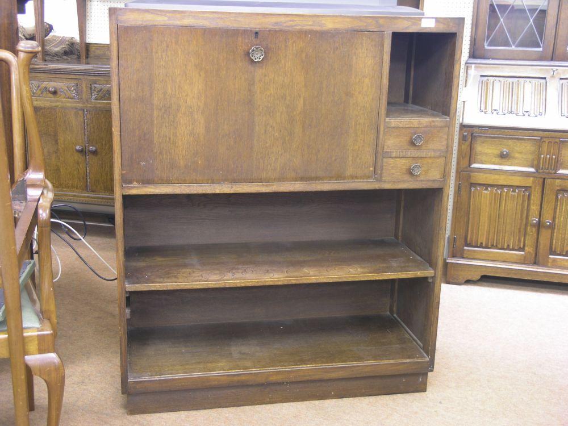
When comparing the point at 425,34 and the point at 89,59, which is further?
the point at 89,59

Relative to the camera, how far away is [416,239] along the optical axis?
2.39 metres

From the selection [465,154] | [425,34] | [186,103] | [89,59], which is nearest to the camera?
[186,103]

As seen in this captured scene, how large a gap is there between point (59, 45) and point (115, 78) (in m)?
2.45

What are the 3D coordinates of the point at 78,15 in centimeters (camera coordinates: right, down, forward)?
(-128, -123, 407)

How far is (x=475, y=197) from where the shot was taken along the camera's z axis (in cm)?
324

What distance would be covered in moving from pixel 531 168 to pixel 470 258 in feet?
1.77

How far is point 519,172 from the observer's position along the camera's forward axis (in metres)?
3.16

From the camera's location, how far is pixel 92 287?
316cm

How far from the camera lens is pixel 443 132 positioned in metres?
2.13

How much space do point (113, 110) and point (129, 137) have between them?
0.30ft

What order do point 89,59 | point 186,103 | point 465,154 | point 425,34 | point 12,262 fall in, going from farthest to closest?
point 89,59 > point 465,154 > point 425,34 > point 186,103 > point 12,262

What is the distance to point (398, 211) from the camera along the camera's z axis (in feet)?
8.29

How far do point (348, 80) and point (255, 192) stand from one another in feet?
1.65

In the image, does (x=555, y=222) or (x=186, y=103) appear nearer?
(x=186, y=103)

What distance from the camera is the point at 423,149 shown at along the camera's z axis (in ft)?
7.00

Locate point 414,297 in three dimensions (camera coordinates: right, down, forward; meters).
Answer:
(0.49, 0.32, 2.42)

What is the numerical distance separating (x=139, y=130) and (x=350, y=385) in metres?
1.13

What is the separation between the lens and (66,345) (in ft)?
8.46

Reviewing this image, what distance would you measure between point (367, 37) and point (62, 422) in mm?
1537

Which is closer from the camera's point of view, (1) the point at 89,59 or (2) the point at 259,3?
(2) the point at 259,3

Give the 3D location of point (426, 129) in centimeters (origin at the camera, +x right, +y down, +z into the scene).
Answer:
(46, -27, 212)

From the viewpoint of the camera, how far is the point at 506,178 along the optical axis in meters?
3.19
